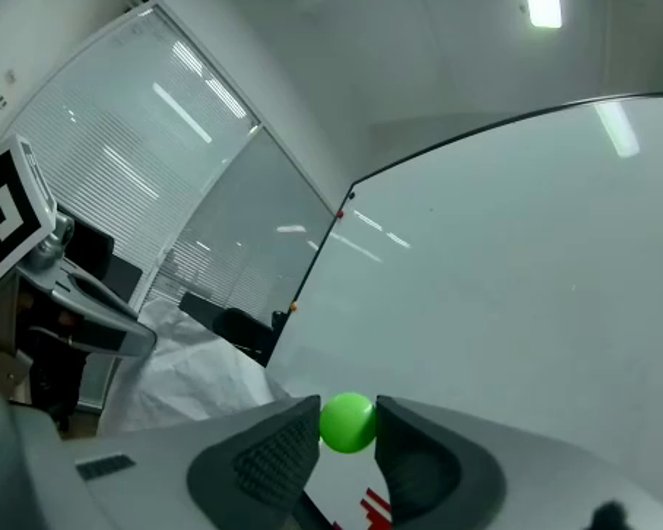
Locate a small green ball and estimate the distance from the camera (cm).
x=348, y=422, 10cm
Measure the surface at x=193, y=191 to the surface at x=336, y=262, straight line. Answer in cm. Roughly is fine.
129cm
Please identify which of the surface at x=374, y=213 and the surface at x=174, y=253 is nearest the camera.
the surface at x=374, y=213
